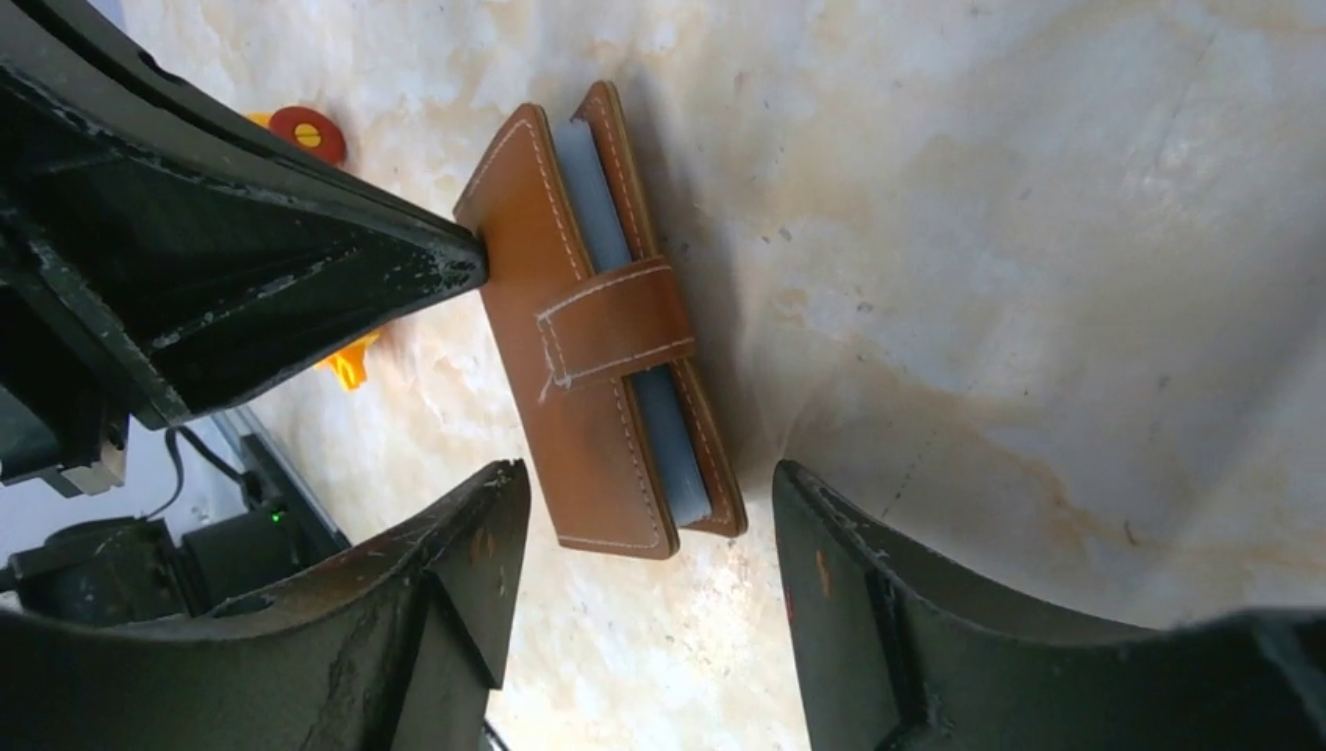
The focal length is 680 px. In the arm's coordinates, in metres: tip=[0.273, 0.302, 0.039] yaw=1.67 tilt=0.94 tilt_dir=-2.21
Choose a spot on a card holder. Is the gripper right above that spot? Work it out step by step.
Card holder: pixel (591, 329)
Spot straight below the gripper: (645, 473)
Gap right in the picture: about -0.016 m
Gap up in the picture: about 0.030 m
Picture right, in the arm's axes = (cos(yaw), sin(yaw)) = (cos(1.67), sin(1.67)) = (-0.099, 0.995)
Picture up, in the arm's axes = (-sin(yaw), cos(yaw)) = (-0.995, -0.099)
Move = gap right * picture right + gap up * picture up = -0.016 * (-0.099, 0.995) + 0.030 * (-0.995, -0.099) = (-0.028, -0.019) m
Goal = tip + move = (0.273, 0.302) + (-0.028, -0.019) = (0.245, 0.283) m
Length of the move = sqrt((-0.028)^2 + (-0.019)^2) = 0.034 m
Lined up (within 0.02 m)? 0.034 >= 0.02, so no
